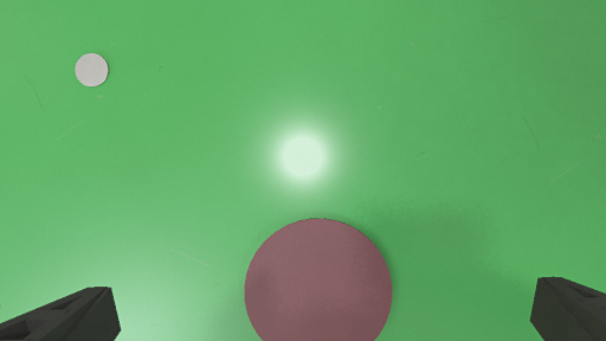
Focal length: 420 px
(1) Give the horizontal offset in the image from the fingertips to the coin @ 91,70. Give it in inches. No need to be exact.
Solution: left: 6 inches
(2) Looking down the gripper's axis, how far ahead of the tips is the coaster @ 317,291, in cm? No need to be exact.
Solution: about 14 centimetres
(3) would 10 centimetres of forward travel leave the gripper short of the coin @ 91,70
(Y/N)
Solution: Y
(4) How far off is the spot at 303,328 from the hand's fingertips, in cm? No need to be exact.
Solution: about 18 centimetres
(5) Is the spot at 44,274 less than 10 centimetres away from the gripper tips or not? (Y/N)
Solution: N
